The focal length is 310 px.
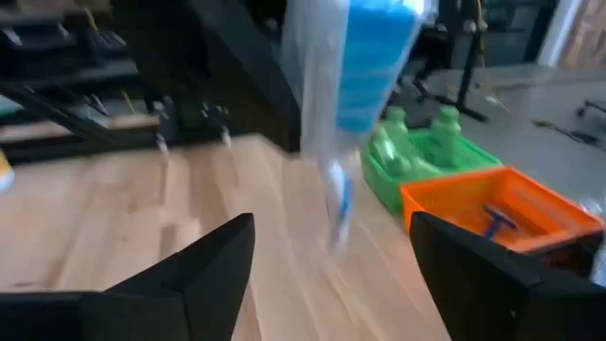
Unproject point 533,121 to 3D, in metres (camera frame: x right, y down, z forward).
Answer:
(2.061, -0.445, 2.787)

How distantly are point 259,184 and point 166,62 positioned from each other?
33.7 cm

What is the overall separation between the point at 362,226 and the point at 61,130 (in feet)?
1.87

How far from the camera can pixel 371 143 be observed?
15.66 inches

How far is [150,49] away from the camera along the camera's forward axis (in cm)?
10.6

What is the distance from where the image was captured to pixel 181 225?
361mm

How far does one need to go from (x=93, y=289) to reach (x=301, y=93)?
1.052ft

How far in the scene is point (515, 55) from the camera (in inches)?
162.83

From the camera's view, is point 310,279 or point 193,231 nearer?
point 310,279

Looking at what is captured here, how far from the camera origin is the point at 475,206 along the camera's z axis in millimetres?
372

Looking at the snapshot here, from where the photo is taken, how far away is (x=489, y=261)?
6.8 centimetres

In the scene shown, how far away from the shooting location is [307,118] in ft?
0.22

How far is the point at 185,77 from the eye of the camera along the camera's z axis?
113mm

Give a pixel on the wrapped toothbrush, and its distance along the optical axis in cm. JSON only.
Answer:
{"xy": [360, 65], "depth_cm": 5.5}

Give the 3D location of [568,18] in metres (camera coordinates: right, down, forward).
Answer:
(3.223, -1.886, 3.771)

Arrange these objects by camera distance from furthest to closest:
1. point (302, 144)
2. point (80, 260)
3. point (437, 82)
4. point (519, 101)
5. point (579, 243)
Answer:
point (437, 82) > point (519, 101) > point (80, 260) > point (579, 243) > point (302, 144)

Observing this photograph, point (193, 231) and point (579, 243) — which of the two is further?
point (193, 231)

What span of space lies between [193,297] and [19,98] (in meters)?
0.56
